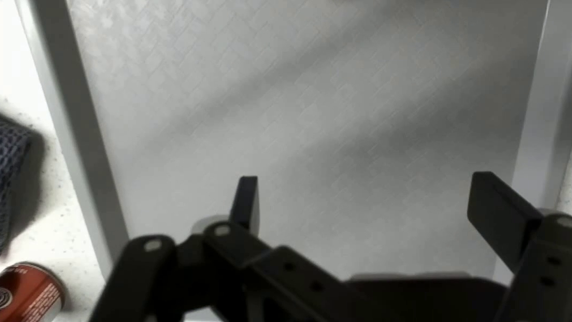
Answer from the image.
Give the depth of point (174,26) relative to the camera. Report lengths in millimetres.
227 millimetres
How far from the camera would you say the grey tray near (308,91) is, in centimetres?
23.4 centimetres
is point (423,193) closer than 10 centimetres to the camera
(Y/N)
N
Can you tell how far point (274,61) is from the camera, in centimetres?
22.8 centimetres
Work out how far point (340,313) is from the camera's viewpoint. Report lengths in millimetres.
75 millimetres
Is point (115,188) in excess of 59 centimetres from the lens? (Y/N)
N
